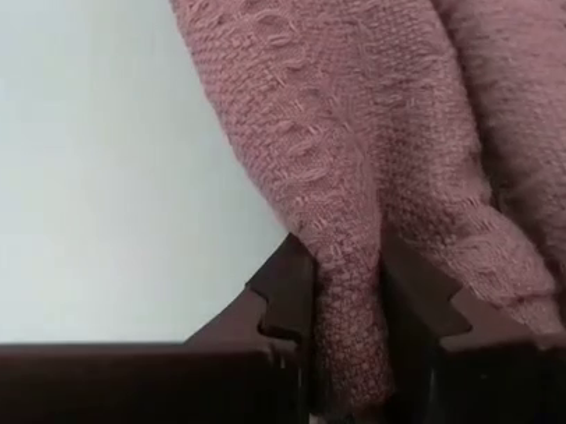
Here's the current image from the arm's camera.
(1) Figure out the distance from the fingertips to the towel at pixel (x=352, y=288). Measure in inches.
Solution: 0.8
